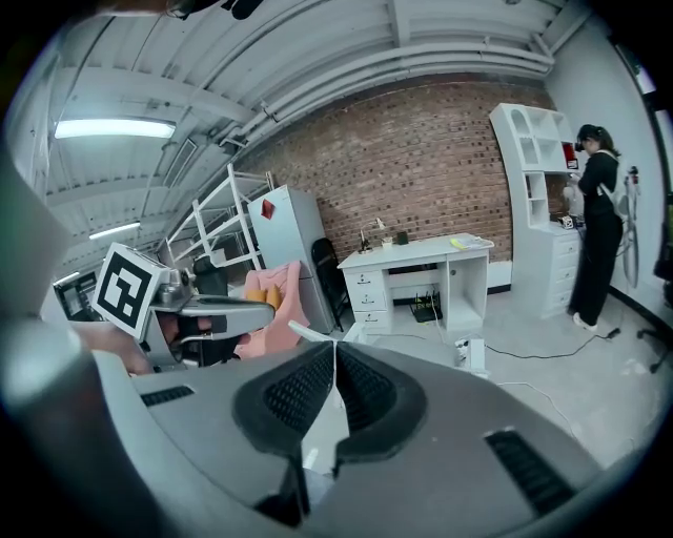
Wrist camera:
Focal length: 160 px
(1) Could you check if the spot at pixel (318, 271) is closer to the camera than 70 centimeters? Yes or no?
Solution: no
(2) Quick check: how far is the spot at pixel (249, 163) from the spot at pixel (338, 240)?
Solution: approx. 1829 millimeters
